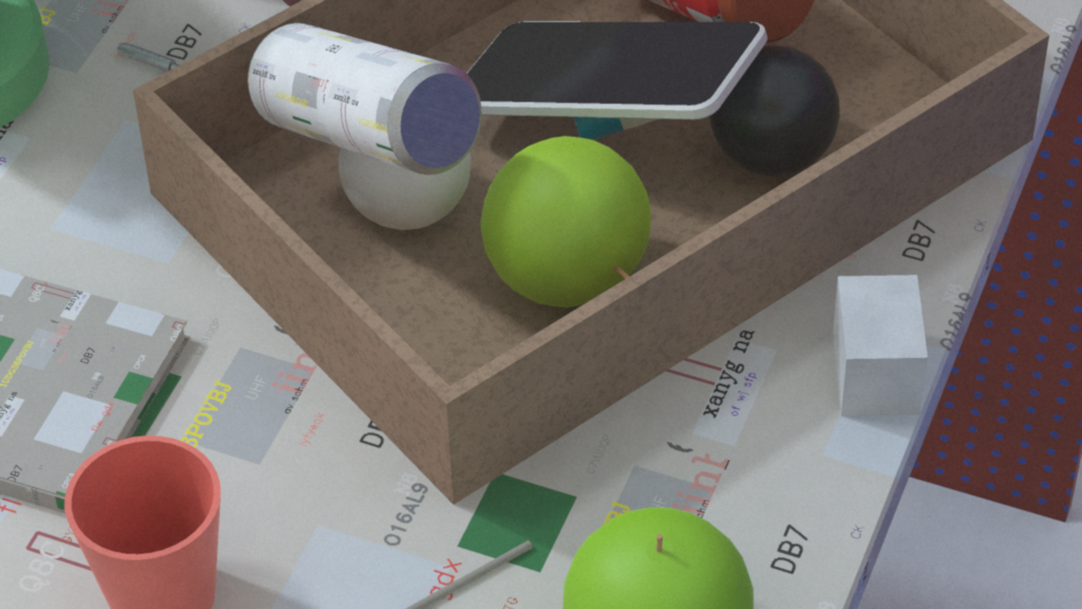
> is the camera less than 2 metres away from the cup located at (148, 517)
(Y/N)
Y
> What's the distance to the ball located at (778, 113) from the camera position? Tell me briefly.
Close to 1.43 metres.
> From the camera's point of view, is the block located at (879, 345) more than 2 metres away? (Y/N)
N
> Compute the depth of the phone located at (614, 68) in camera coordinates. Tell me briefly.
Depth: 1.45 metres.
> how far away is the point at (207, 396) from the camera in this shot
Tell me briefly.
Around 1.39 metres.
